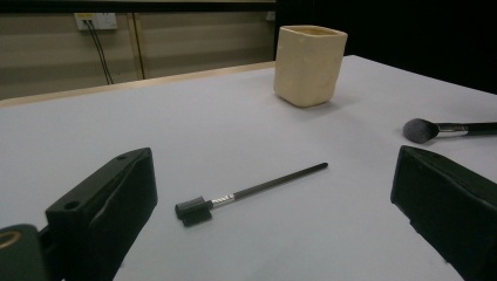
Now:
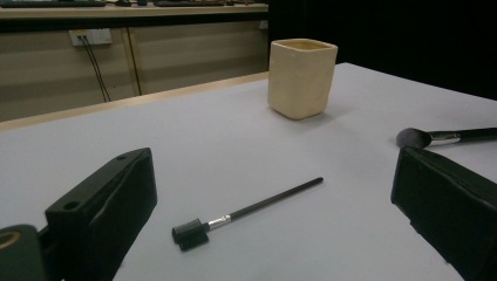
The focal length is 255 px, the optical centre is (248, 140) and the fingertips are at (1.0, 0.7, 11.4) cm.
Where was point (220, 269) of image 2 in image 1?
[223, 246]
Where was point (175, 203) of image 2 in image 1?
[177, 182]
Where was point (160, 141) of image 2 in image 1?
[163, 123]
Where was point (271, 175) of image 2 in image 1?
[275, 158]
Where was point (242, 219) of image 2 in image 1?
[246, 199]
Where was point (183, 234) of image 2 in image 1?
[186, 211]
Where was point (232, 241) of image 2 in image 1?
[235, 220]
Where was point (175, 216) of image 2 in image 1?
[178, 193]
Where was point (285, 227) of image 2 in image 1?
[288, 209]
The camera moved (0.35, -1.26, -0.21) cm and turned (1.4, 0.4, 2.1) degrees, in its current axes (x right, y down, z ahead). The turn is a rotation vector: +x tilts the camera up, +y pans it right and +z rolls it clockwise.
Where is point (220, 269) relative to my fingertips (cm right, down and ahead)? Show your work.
Same point in image 1: (223, 246)
Lens distortion: small
Without the rotation = (223, 246) rotated by (-1.4, -0.4, -2.1) degrees = (225, 254)
Parallax in y = 254 - 269 = -15 px
Pixels from centre = 254 - 140 = 114 px
Depth = (focal length · move down - pixels from centre · move ahead) / parallax = (255 · (-1.26) - 114 · (-0.21)) / (-15) = (-321.3 - (-23.94)) / (-15) = -297.36 / (-15) = 19.8 cm
Right of the camera = (x - centre x) · depth / focal length = (220 - 248) · 19.8 / 255 = -2.2 cm
Down from the camera = (y - centre y) · depth / focal length = (269 - 140) · 19.8 / 255 = 10.0 cm
From the fingertips = (right, down, depth) - fingertips = (-2.2, 10.0, 19.8) - (1.0, 0.7, 11.4) = (-3.2, 9.3, 8.4) cm
Is that point where the fingertips would close? no
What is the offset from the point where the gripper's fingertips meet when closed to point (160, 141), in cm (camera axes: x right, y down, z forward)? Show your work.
Same point in image 1: (163, 123)
Lens distortion: small
Without the rotation = (163, 123) rotated by (-1.4, -0.4, -2.1) degrees = (161, 132)
Parallax in y = 132 - 141 = -9 px, too small to triangulate
Depth ≈ 34.1 cm
Right of the camera ≈ -11.9 cm
Down from the camera ≈ 0.0 cm
From the fingertips = (right, down, depth) - fingertips = (-11.9, 0.0, 34.1) - (1.0, 0.7, 11.4) = (-12.9, -0.7, 22.7) cm
Is that point where the fingertips would close? no
